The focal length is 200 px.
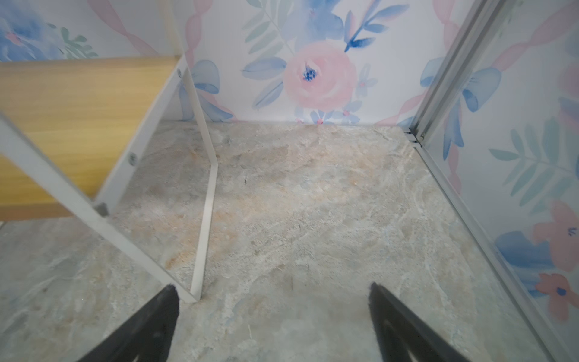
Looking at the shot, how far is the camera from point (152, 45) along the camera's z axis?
378mm

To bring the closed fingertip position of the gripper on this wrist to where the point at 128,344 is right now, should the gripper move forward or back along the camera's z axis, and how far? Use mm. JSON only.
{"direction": "back", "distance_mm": 31}

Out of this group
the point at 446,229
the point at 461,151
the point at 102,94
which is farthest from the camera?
the point at 461,151

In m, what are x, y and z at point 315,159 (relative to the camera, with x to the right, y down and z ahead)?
(0.074, -0.036, 0.365)

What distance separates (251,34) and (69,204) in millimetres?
372

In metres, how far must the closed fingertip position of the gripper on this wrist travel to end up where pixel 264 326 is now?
0.141

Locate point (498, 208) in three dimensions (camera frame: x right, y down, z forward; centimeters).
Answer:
(33.5, 3.9, 30.1)

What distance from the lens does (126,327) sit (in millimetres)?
69

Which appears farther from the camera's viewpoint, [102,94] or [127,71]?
[127,71]

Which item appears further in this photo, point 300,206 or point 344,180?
point 344,180

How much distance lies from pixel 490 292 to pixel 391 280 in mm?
105

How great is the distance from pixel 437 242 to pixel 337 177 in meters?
0.153

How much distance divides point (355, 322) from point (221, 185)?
0.798ft

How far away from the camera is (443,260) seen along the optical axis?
0.246 meters

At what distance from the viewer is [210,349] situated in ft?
0.632

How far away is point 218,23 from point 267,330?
43.2cm

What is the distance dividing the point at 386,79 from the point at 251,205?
353mm

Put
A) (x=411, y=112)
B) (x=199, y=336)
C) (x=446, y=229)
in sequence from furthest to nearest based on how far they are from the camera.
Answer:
(x=411, y=112)
(x=446, y=229)
(x=199, y=336)

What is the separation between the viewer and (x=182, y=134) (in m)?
0.416

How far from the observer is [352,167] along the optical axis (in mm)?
351

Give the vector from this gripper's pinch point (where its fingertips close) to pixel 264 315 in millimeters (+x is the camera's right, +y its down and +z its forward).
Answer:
(-8, 81, 116)

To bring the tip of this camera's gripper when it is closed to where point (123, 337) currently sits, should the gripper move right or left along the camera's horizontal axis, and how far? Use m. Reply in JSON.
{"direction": "left", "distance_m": 0.047}

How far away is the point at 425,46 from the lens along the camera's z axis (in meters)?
0.357

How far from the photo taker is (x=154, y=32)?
1.195 ft

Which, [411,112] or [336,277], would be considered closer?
[336,277]

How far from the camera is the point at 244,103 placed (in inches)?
17.57

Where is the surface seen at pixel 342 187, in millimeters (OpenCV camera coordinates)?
(109, 10, 322)
